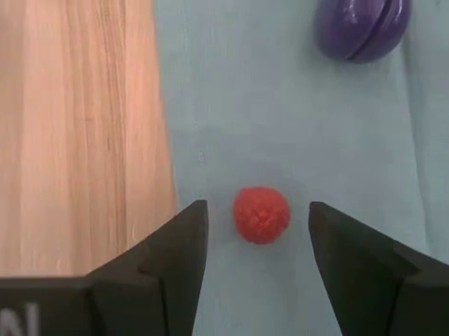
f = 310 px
In end-effector terms, how much left/right and up/down until the tool tip points at the purple eggplant near (361, 28) in m? Number only. Positive means right and up.
=> [0.034, 0.064]
Shift needed to aim at the small red raspberry near (260, 214), excluding any forward motion in m? Number only. Use signs: + is right and up.
=> [-0.002, 0.002]
How much lateral travel brings the tool tip in line with the teal cloth near (311, 140) in m? Number only. Count right as positive.
=> 0.022
Estimate how far from the lens the purple eggplant near (361, 28) is. Answer in m. Number only.
=> 0.107
